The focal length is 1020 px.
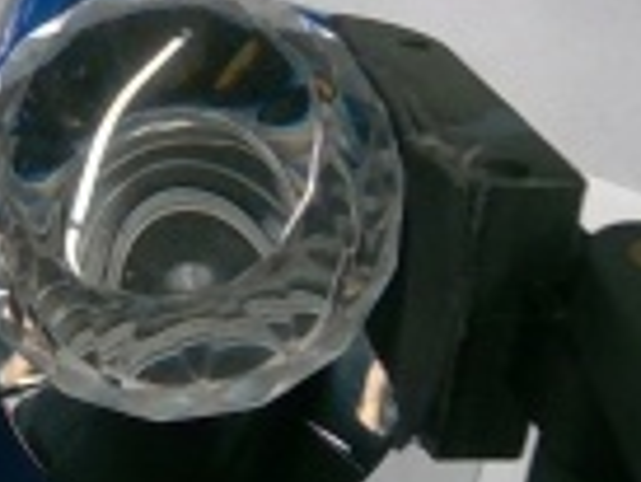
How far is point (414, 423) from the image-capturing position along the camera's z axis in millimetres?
98

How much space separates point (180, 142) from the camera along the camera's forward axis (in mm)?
100

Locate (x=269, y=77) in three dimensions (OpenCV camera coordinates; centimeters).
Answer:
(-0.5, -1.6, 10.1)

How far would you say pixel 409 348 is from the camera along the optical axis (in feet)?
0.321

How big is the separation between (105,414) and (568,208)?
0.154 feet

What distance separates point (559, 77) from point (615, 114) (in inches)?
0.50

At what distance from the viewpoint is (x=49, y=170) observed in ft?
0.308

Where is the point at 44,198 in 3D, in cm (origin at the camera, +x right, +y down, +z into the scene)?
(-2.6, -0.4, 9.3)

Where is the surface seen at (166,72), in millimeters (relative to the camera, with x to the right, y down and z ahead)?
(-16, -17, 100)

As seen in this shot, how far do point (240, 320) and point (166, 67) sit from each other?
0.027 m

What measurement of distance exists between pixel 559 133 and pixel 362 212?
12.6 centimetres

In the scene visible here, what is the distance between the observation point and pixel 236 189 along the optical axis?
99 millimetres

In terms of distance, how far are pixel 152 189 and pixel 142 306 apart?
0.014 m

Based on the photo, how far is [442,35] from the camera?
21.7cm

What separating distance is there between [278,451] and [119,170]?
32 millimetres

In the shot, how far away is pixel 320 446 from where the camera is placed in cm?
10.6

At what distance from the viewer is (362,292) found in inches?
3.72

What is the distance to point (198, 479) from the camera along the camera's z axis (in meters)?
0.103
